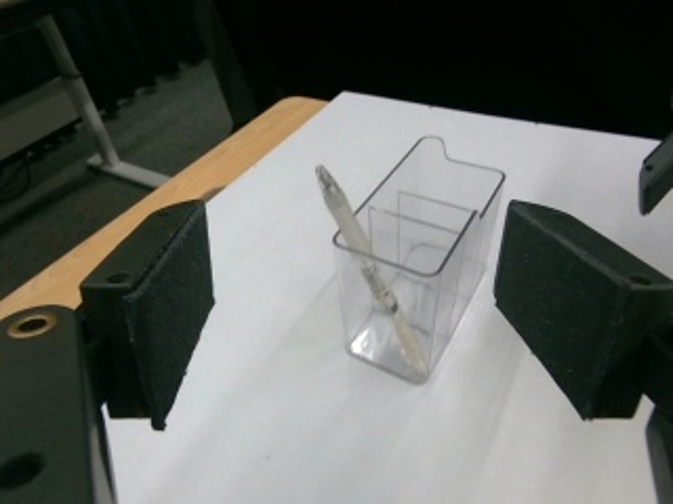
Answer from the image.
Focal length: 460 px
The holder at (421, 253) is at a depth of 28 cm.
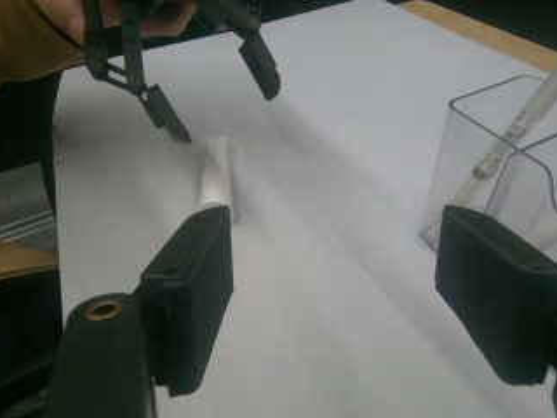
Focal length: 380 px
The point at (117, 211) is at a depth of 30 cm.
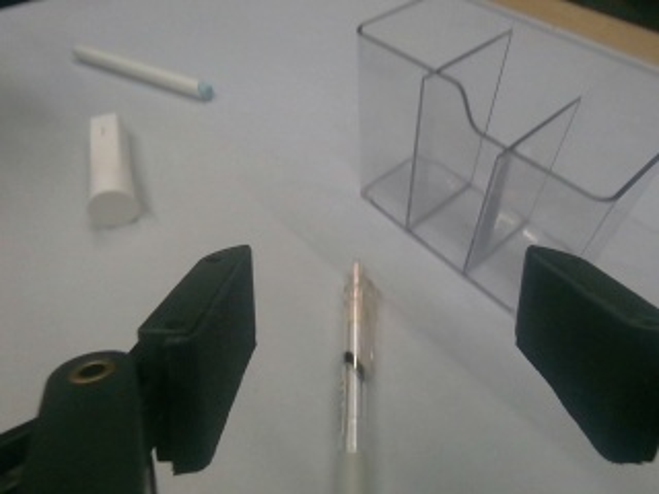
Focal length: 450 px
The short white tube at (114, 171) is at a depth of 26 cm.
